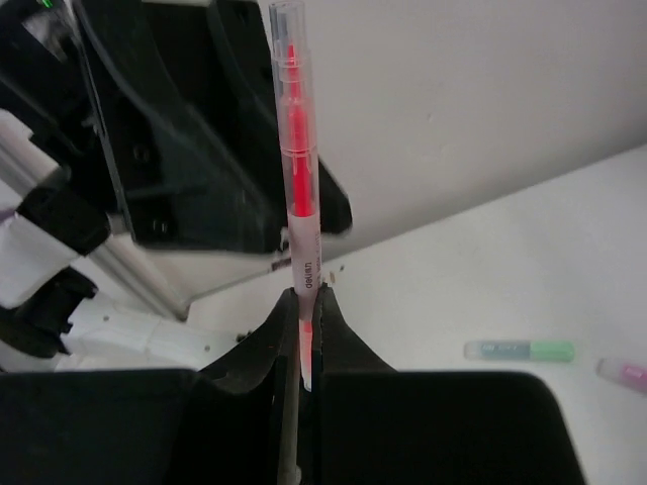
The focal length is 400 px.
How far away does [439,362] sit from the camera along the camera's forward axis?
516mm

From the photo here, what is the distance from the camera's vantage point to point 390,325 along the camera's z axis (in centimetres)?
58.7

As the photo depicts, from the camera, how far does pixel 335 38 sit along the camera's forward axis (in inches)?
21.80

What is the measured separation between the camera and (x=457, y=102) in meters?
0.616

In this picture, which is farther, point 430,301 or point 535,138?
point 535,138

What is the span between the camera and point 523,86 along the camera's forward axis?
23.85 inches

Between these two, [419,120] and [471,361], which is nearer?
[471,361]

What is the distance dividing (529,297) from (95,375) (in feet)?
1.898

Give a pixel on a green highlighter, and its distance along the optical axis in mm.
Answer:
(521, 351), 472 mm

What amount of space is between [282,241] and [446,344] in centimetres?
46.3

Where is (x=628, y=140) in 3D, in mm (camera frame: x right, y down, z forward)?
(511, -176, 666)

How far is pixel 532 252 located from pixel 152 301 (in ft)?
2.222

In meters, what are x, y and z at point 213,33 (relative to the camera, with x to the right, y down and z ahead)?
(-0.047, -0.089, 0.167)

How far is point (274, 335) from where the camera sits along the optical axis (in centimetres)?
9.6

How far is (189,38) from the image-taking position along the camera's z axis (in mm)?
159

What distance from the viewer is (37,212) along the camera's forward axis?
10.90 inches

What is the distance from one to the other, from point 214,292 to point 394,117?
1.600 ft

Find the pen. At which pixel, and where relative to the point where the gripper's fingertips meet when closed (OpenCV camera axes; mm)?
(297, 172), offset (-2, -39, -38)

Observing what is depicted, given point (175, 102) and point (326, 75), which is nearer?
point (175, 102)
